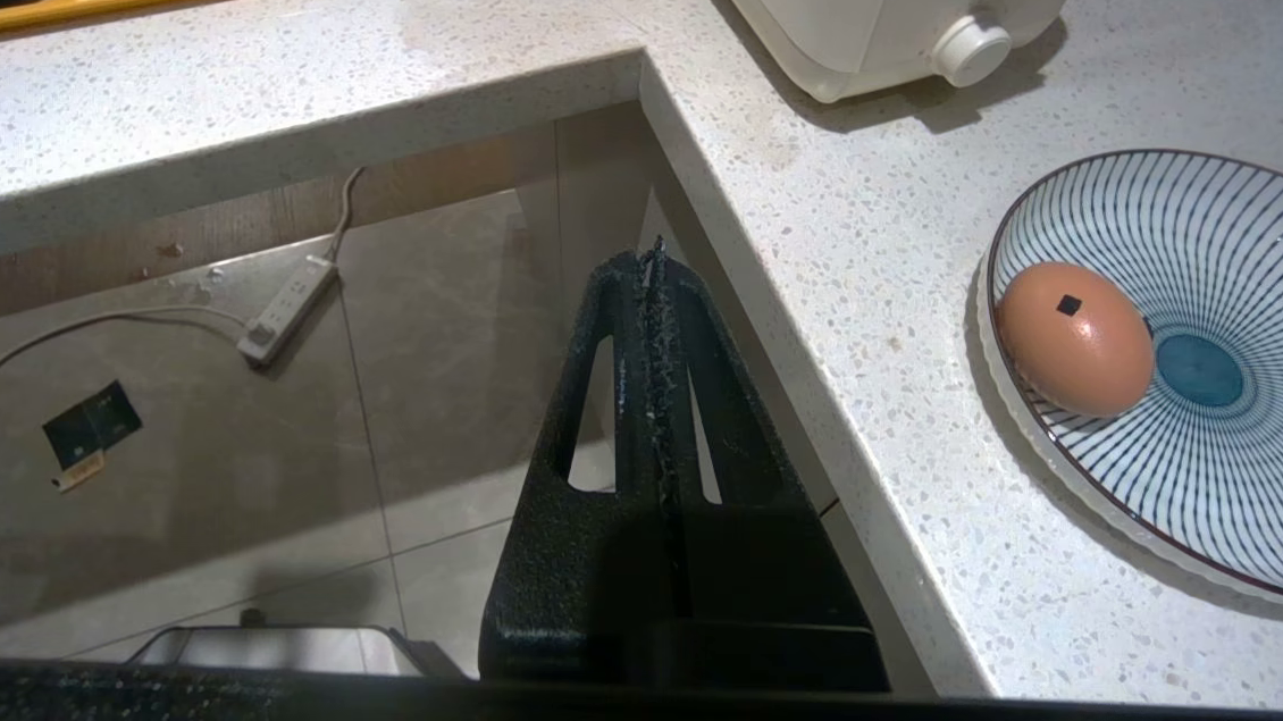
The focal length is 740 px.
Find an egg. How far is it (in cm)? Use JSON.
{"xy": [1071, 321], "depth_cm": 24.5}
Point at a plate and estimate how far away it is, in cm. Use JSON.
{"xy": [1172, 219], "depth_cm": 30.2}
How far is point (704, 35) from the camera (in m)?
0.378
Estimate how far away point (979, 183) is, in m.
0.332
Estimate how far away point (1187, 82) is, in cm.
36.5
